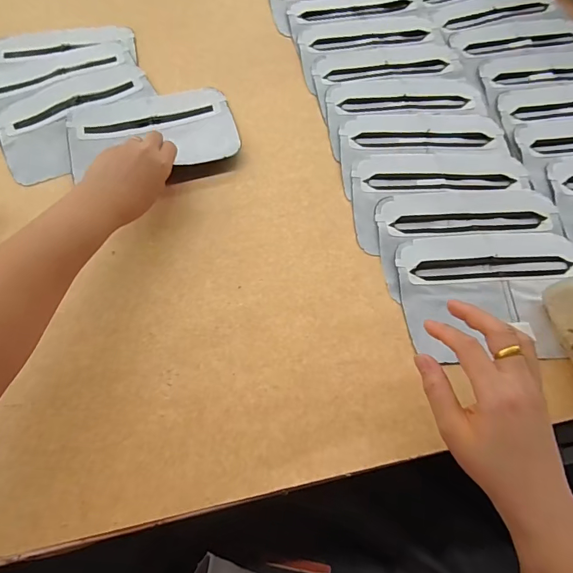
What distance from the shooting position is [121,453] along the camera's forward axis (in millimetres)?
333

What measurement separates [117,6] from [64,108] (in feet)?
0.653

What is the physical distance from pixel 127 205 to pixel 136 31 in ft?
1.117

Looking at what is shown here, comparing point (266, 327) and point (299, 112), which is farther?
point (299, 112)

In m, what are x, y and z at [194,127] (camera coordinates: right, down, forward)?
(-0.111, -0.192, 0.467)

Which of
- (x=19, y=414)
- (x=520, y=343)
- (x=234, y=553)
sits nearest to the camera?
(x=520, y=343)

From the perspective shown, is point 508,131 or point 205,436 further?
point 508,131

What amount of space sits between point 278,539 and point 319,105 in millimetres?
500

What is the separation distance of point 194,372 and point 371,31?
50.4cm

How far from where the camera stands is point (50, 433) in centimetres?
33.6

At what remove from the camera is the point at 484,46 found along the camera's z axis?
54.9 cm

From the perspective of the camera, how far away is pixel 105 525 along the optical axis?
0.310 m

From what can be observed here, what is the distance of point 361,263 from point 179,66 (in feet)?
1.171

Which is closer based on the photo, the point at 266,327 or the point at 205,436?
the point at 205,436

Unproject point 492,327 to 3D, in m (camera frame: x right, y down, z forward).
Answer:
(0.147, 0.028, 0.302)

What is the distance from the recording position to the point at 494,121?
1.613 feet

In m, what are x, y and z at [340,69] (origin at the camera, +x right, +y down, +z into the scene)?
(0.069, -0.286, 0.520)

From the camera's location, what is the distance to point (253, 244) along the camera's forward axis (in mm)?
424

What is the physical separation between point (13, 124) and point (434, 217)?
0.505 m

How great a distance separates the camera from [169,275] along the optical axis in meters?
0.404

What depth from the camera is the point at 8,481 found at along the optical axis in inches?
12.54

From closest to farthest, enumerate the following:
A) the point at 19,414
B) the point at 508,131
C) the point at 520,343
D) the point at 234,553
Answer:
the point at 520,343, the point at 19,414, the point at 234,553, the point at 508,131

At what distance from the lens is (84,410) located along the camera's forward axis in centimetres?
34.5
